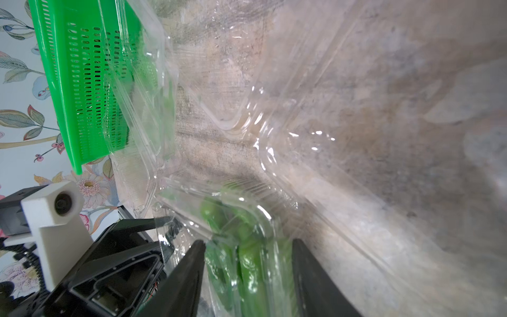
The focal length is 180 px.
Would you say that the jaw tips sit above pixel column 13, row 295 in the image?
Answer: Yes.
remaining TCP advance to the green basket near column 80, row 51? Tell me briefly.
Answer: Something like 198 mm.
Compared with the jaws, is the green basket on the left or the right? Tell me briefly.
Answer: Left for the green basket.
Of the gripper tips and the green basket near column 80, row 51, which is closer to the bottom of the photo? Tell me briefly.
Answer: The gripper tips are closer to the bottom edge than the green basket near column 80, row 51.
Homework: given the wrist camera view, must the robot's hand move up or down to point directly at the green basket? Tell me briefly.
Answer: Up, in its own frame.
